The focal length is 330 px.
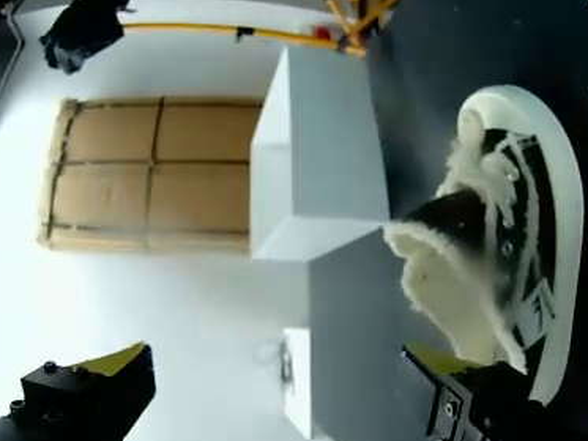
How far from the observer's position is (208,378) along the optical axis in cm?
142.0

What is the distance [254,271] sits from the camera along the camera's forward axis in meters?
1.583

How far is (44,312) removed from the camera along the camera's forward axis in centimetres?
128.6

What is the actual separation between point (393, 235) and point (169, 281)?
58.01 inches

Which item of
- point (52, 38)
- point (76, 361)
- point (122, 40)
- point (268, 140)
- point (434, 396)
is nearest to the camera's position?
point (434, 396)

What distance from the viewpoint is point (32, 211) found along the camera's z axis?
1391mm

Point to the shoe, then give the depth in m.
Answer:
(506, 255), 0.163 m

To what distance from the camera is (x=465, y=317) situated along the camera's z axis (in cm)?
22.0

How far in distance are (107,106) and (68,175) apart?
1.434ft

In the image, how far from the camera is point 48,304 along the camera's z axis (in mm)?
1301

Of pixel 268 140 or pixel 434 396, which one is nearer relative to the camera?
pixel 434 396

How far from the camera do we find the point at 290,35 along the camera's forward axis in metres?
1.389

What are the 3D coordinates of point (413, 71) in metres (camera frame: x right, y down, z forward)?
(0.158, -0.195, 0.387)

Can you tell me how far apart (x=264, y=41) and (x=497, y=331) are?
84.10 inches

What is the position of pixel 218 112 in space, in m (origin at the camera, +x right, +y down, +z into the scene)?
(-0.384, -0.559, 1.624)

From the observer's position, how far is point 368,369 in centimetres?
47.4

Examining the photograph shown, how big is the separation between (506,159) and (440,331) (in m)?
0.214

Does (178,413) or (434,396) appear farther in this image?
(178,413)
